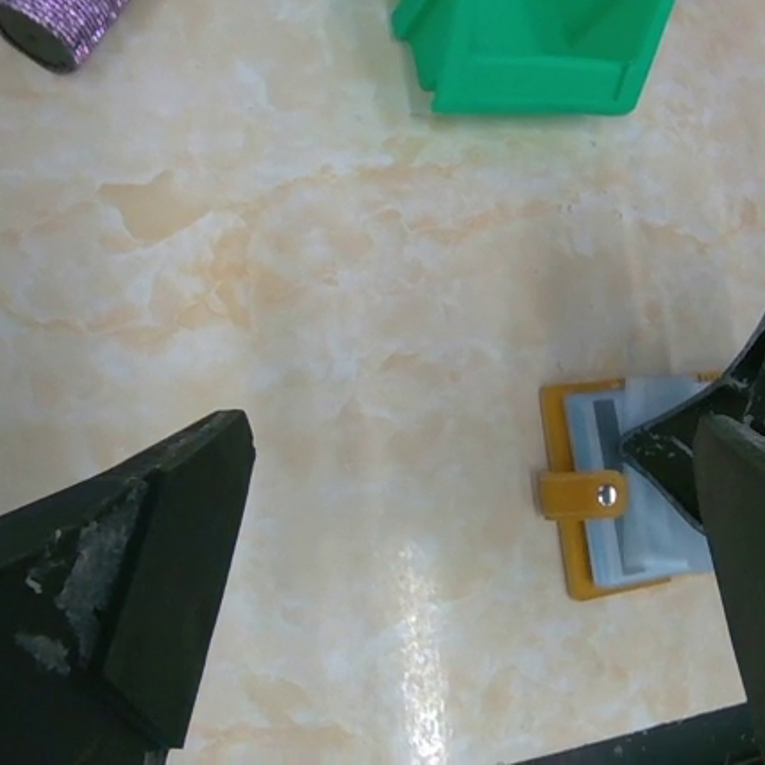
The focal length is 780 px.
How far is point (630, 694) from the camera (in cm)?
36.9
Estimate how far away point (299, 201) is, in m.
0.348
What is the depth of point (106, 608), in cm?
9.2
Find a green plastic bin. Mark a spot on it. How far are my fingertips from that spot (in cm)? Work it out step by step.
Where the fingertips would meet: pixel (466, 437), depth ≈ 14.9 cm
Green plastic bin: pixel (529, 31), depth ≈ 43.2 cm
Ahead = object depth - fingertip depth = 43.2 - 14.9 = 28.3 cm
Right of the fingertips ≈ 3.5 cm
Down from the fingertips ≈ -19.0 cm
Straight-line distance = √(ahead² + right² + down²) = √(28.3² + 3.5² + (-19.0)²) = 34.3 cm
